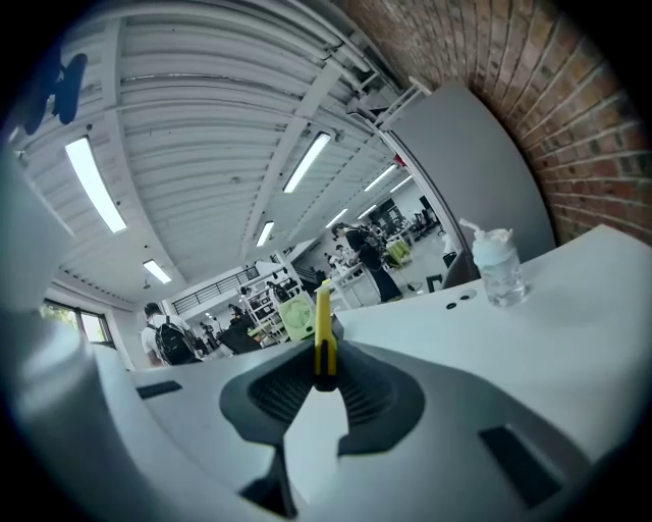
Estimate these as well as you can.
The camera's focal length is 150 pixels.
(1) Tell me the distance from the viewpoint to pixel <320, 179>. In metres, please. Number only.
Solution: 3.45
(2) Tell me the distance from the camera to pixel <348, 322>. In metres, please. Number only.
Solution: 0.68
(3) Find the real distance, not the image one, between pixel <290, 161> and pixel <348, 322>. In metres, please. Number only.
Solution: 2.76
